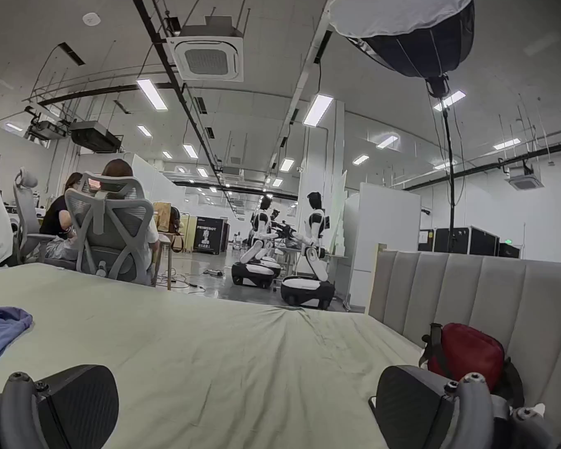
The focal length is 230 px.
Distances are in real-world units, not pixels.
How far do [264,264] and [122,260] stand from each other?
10.267 ft

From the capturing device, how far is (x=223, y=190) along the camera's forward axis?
7.77 meters

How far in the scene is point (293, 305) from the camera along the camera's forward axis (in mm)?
2903

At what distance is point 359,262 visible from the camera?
9.964ft

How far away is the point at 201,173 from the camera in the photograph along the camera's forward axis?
7.90 metres

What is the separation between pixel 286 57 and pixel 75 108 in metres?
6.32

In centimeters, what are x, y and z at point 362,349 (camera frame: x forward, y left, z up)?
(65.6, -27.4, -38.8)

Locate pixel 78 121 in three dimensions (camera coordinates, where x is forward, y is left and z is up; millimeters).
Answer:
(4992, 5994, 3483)

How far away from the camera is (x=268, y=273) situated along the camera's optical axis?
3.69 metres

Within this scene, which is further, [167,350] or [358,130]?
[358,130]

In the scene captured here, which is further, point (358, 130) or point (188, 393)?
point (358, 130)

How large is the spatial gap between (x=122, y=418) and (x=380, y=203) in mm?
3374

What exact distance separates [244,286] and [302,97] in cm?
517.3

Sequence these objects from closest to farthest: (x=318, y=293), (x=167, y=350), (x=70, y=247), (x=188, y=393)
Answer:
(x=188, y=393) < (x=167, y=350) < (x=70, y=247) < (x=318, y=293)

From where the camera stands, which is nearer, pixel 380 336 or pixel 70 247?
pixel 380 336

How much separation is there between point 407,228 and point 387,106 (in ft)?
14.31

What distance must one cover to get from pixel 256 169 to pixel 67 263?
752.3 cm

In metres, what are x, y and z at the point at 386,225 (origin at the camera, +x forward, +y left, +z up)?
(3.079, -1.472, 0.011)

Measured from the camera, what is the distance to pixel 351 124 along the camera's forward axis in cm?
668.8

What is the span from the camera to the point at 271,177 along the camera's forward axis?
26.549 feet

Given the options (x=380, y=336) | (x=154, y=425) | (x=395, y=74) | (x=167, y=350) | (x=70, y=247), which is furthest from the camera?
(x=395, y=74)

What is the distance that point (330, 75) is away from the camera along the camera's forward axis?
495.8 cm

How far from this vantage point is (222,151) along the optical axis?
8026mm
